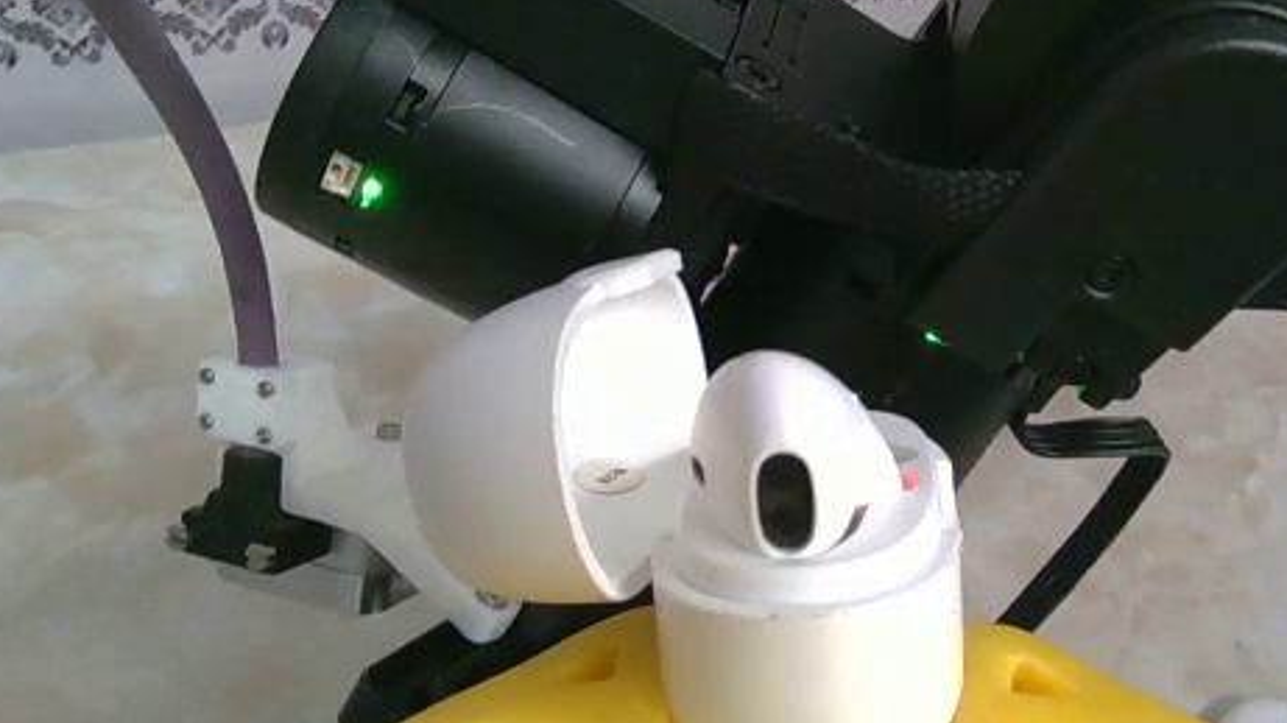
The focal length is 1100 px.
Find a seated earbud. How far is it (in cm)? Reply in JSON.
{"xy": [788, 461], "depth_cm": 6.9}
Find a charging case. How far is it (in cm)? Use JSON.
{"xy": [802, 699], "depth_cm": 6.7}
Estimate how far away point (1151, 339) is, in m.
0.14
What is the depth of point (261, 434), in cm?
20.9
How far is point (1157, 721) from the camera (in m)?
0.07
